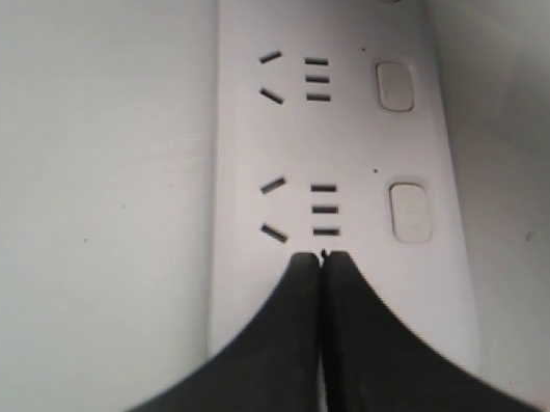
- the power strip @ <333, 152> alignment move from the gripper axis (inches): right: 0.1, up: 1.1
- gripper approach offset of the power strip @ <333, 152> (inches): 1.3
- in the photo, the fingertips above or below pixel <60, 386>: above
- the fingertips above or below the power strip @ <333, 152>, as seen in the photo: below
